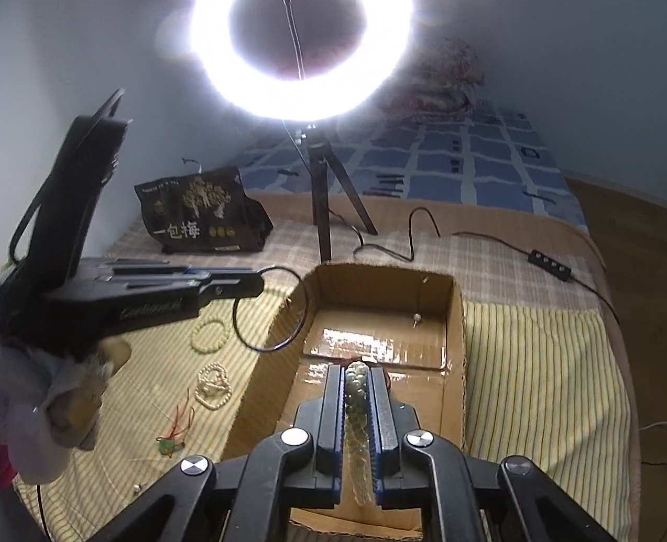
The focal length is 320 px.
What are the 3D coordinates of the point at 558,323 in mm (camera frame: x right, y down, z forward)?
(274, 61, 320)

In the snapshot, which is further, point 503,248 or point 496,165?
point 496,165

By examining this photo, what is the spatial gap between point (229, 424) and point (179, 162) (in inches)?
30.32

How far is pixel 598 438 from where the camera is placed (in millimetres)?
205

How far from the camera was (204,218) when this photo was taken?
0.502m

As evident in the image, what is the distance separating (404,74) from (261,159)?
553 mm

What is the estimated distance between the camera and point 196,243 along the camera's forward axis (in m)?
0.531

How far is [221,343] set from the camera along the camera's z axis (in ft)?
1.241

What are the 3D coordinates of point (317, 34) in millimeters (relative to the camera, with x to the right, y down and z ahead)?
(-22, -271, 297)

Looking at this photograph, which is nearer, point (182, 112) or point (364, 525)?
point (364, 525)

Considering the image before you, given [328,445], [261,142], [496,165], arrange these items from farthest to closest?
1. [261,142]
2. [496,165]
3. [328,445]

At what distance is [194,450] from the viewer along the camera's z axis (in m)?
0.275

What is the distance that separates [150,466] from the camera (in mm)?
262

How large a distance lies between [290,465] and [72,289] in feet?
0.387

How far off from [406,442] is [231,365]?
324 mm

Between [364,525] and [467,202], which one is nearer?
[364,525]

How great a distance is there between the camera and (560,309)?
1.108ft

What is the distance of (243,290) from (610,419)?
1.212ft

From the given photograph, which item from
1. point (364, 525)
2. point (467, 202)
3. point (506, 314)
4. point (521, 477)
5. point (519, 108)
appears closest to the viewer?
point (521, 477)

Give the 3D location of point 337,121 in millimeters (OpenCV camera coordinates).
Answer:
(8, -550, 1099)

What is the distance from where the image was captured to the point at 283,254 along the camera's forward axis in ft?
1.660

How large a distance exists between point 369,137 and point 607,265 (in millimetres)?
948

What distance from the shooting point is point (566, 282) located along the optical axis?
14.62 inches
